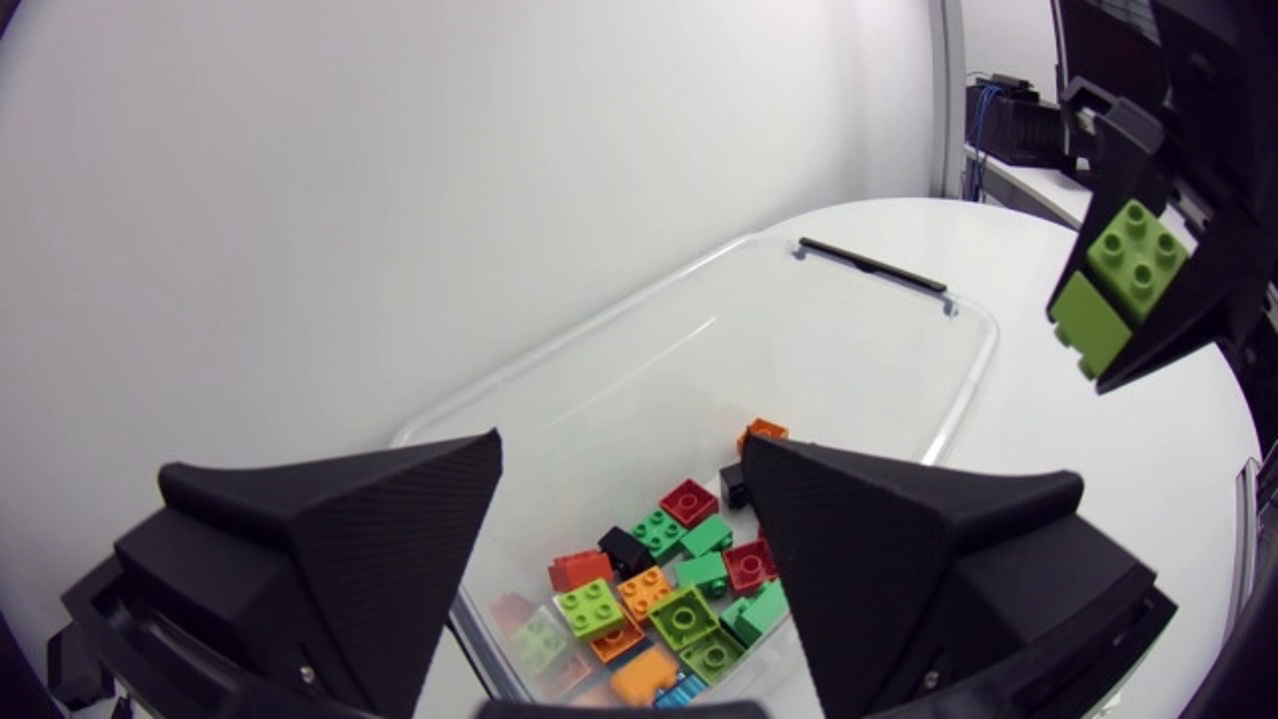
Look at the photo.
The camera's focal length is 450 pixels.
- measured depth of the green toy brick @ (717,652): 21 cm
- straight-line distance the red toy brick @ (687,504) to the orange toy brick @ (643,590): 8 cm
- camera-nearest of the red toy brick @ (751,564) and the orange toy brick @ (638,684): The orange toy brick
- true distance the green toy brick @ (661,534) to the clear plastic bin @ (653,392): 10 cm
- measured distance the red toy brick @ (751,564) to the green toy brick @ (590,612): 11 cm
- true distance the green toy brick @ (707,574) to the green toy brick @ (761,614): 6 cm
